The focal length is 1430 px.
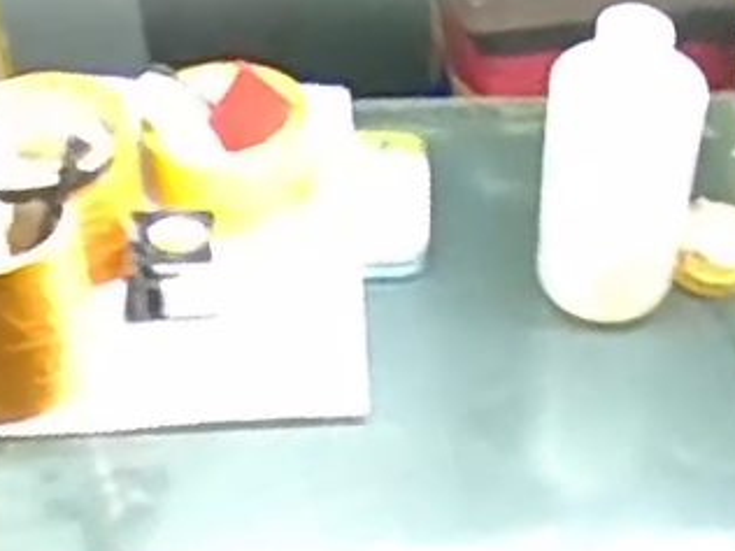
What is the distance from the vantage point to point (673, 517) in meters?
0.711

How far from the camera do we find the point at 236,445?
0.739 metres

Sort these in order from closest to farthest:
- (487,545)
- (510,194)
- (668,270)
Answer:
(487,545) → (668,270) → (510,194)

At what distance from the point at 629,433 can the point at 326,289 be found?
0.189m

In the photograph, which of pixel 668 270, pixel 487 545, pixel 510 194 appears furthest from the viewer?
pixel 510 194

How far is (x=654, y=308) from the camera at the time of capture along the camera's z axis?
31.34 inches

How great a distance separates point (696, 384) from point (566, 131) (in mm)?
156

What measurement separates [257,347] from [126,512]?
129 mm

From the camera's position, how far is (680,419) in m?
0.752

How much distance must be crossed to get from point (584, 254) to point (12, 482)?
1.058 feet

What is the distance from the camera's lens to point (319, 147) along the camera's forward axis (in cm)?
87.2

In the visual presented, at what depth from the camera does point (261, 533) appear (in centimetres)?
69.9

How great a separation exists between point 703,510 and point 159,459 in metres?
0.277

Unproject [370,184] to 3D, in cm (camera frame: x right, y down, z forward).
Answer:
(0.2, -5.4, 85.0)

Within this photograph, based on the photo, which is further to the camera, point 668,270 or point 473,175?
point 473,175

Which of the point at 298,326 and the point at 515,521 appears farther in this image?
the point at 298,326

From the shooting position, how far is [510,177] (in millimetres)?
889

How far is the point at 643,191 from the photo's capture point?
74.9cm

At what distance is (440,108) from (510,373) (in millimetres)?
256

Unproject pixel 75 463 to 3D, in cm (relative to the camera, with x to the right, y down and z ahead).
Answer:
(-14.6, 9.5, 72.2)

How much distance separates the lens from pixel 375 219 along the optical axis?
83.7 centimetres

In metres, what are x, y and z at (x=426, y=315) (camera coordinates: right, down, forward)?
(0.033, 0.022, 0.802)

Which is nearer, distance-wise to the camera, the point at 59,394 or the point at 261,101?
the point at 59,394
